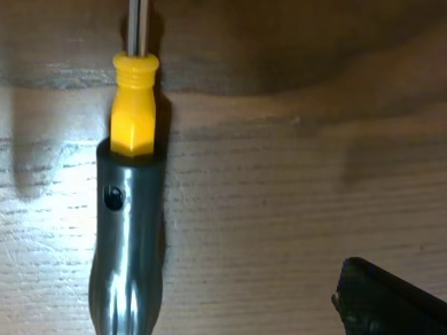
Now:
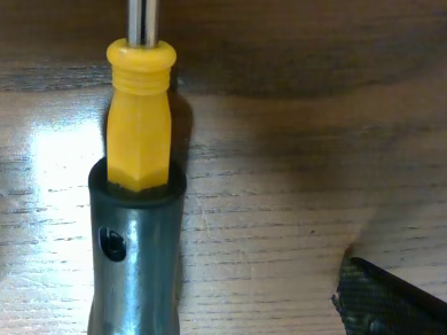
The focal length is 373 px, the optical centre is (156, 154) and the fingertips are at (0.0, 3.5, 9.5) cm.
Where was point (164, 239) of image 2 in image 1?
[151, 194]
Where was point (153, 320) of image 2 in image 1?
[141, 264]
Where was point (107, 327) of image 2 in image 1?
[106, 271]
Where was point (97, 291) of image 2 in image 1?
[99, 242]
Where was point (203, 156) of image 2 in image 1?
[180, 140]
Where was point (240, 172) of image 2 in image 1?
[207, 153]
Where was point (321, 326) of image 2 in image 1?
[278, 288]
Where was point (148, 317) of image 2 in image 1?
[138, 260]
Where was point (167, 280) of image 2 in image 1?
[153, 229]
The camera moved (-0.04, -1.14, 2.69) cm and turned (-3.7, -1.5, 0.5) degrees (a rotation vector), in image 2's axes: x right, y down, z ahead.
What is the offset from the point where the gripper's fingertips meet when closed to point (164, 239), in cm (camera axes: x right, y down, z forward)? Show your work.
Match in image 1: (151, 194)
Lens distortion: small
With the camera's turn undone = (151, 194) rotated by (3.7, 1.5, -0.5) degrees = (161, 170)
Parallax in y = 170 - 239 = -69 px
Pixels from centre = 170 - 154 = 16 px
Depth = (focal length * move down - pixels from centre * move ahead) / parallax = (373 * (-1.14) - 16 * 2.69) / (-69) = (-425.22 - 43.04) / (-69) = -468.26 / (-69) = 6.8 cm
Right of the camera = (x - centre x) * depth / focal length = (164 - 156) * 6.8 / 373 = 0.1 cm
Down from the camera = (y - centre y) * depth / focal length = (239 - 154) * 6.8 / 373 = 1.5 cm
From the fingertips = (right, down, depth) - fingertips = (0.1, 1.5, 6.8) - (0.0, 3.5, 9.5) = (0.1, -2.0, -2.7) cm
Is that point where the fingertips would close? no
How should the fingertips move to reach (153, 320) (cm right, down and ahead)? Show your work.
Match in image 1: (141, 264)
Lens distortion: small
With the camera's turn undone = (141, 264) rotated by (3.7, 1.5, -0.5) degrees = (152, 238)
Parallax in y = 238 - 320 = -82 px
Pixels from centre = 238 - 154 = 84 px
Depth = (focal length * move down - pixels from centre * move ahead) / parallax = (373 * (-1.14) - 84 * 2.69) / (-82) = (-425.22 - 225.96) / (-82) = -651.18 / (-82) = 7.9 cm
Right of the camera = (x - centre x) * depth / focal length = (153 - 156) * 7.9 / 373 = -0.1 cm
Down from the camera = (y - centre y) * depth / focal length = (320 - 154) * 7.9 / 373 = 3.5 cm
From the fingertips = (right, down, depth) - fingertips = (-0.1, 3.5, 7.9) - (0.0, 3.5, 9.5) = (-0.1, 0.0, -1.6) cm
Is that point where the fingertips would close? yes
